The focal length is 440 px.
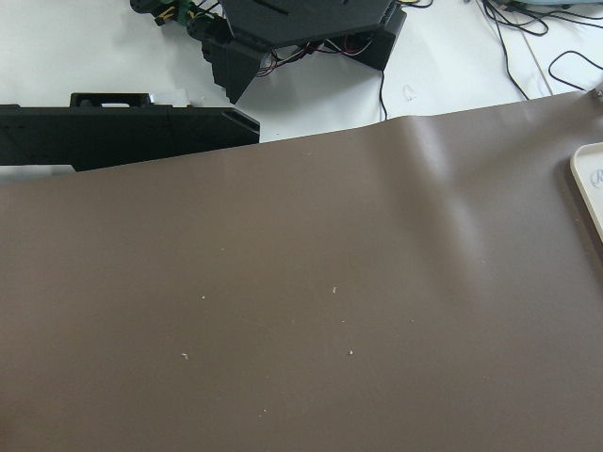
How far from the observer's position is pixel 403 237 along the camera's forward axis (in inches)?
21.13

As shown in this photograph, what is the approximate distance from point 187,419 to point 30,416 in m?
0.149

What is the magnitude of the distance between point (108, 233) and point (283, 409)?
0.270 m

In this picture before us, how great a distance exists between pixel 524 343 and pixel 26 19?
844 mm

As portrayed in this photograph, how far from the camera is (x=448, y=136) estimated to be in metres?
0.593

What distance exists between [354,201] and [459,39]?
45.4 centimetres

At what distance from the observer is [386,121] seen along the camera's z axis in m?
0.581

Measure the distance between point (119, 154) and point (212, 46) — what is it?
0.654ft

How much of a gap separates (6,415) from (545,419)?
0.561 metres

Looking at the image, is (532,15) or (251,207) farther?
(532,15)

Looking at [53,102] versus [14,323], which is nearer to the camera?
[14,323]

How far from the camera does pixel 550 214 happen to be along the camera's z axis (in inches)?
22.67

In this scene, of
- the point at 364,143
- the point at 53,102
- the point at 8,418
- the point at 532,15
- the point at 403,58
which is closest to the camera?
the point at 8,418

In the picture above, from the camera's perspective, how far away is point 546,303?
0.533 meters

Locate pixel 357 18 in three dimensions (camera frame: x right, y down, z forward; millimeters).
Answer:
(76, -289, 602)

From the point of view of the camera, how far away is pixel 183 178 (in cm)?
52.2

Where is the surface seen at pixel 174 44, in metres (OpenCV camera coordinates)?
(-0.204, -0.295, 0.701)

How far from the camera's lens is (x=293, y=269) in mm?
505

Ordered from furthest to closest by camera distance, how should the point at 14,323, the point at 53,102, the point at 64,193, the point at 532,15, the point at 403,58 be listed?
the point at 532,15
the point at 403,58
the point at 53,102
the point at 64,193
the point at 14,323

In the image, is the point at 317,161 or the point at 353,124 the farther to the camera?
the point at 353,124

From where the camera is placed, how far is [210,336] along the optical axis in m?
0.468

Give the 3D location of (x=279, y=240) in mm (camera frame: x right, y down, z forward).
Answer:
(-27, 14, 514)

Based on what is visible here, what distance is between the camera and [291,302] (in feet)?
1.615
